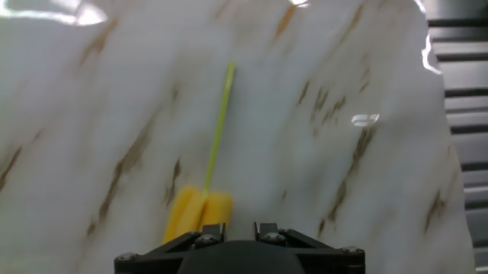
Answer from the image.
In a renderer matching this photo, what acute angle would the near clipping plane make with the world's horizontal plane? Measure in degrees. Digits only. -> 11
